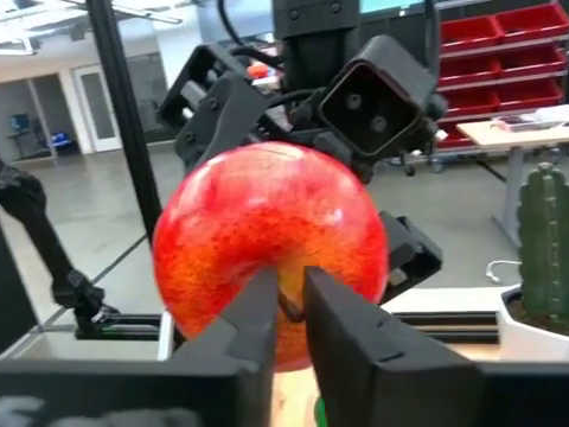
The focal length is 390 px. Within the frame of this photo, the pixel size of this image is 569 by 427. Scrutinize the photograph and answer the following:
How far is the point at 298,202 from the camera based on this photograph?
0.11 meters

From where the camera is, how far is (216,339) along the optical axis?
63 mm

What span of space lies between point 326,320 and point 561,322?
0.63m

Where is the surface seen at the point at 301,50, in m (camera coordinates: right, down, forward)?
(0.011, -0.109, 0.259)

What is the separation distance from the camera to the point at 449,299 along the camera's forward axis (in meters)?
0.85

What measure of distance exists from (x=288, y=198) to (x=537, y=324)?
62.3 cm

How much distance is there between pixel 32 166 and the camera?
16.999 feet

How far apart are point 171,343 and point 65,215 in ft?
15.04

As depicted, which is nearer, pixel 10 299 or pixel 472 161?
pixel 10 299

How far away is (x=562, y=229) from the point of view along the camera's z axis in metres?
0.53

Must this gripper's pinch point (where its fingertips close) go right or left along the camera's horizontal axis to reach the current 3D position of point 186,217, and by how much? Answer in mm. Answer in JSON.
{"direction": "left", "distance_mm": 29}

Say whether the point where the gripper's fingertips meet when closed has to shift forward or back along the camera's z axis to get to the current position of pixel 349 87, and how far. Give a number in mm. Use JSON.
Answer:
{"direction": "forward", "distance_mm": 95}

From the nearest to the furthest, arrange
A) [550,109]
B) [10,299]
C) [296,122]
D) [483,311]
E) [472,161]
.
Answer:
[296,122]
[483,311]
[10,299]
[550,109]
[472,161]

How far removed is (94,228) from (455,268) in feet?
11.46

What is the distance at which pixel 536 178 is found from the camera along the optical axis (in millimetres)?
529

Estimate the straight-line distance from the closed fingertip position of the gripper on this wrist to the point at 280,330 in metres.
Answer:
0.01

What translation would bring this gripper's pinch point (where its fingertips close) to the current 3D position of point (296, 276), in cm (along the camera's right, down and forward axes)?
(0.3, -0.1, 0.2)

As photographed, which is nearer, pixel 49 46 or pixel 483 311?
pixel 483 311

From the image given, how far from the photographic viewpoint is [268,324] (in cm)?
7.1

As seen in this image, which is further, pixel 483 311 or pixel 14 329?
pixel 14 329

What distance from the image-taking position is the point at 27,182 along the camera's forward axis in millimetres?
784

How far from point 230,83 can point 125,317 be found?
855mm

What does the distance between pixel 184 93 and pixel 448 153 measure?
4542 millimetres

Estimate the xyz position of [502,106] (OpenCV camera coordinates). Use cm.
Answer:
(215.2, -106.8, 400.9)

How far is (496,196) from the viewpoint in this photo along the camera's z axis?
11.599 ft

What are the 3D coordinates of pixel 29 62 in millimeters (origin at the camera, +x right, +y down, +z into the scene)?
(-3352, -1986, 4722)

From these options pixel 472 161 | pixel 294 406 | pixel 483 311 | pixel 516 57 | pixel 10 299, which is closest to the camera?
pixel 294 406
